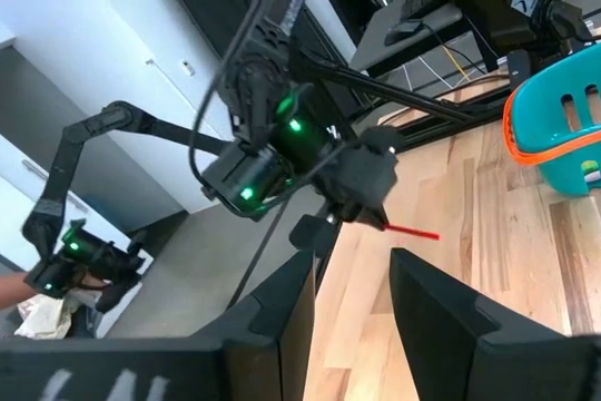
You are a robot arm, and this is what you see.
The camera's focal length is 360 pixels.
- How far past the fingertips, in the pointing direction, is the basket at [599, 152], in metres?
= 0.248
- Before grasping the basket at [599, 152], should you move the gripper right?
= Yep.
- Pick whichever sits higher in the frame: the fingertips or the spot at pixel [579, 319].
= The fingertips.
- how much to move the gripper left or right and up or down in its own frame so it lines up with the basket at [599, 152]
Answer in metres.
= right 0.258, then down 0.023
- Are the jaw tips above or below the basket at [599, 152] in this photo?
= Below.
